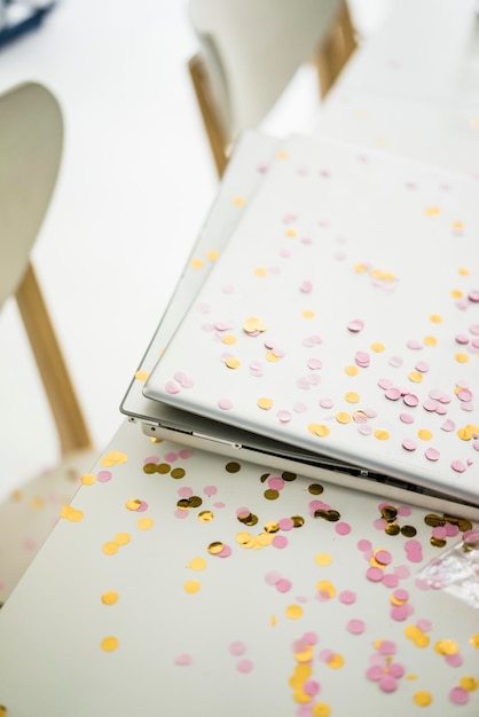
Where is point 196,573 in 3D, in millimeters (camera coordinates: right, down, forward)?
(-32, 162, 580)

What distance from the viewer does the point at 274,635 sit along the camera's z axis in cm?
55

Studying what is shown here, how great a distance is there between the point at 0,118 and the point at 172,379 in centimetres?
38

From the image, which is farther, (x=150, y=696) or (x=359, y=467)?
(x=359, y=467)

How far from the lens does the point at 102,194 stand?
2.21 m

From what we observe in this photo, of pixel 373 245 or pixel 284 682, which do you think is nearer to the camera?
pixel 284 682

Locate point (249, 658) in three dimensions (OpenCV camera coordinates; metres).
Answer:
(0.01, 0.21, 0.54)

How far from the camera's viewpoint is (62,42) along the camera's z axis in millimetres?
2814

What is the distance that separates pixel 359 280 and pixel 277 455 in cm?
21

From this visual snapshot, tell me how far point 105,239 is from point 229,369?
1.51m

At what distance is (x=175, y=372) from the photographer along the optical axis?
0.63 metres

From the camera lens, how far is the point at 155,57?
108 inches

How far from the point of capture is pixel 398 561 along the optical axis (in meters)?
0.59

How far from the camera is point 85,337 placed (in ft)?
5.96

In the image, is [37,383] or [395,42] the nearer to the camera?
[395,42]

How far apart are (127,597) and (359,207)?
470 mm

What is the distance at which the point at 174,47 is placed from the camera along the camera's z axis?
2805 millimetres

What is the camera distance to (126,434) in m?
0.67

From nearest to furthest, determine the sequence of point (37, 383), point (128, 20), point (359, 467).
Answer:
point (359, 467) < point (37, 383) < point (128, 20)

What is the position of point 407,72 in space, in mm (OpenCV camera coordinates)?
(242, -413, 1108)

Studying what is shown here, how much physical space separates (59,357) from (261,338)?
1.45 feet

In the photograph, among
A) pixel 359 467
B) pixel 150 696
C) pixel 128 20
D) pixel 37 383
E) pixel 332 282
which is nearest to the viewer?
pixel 150 696

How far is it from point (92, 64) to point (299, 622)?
2.54 meters
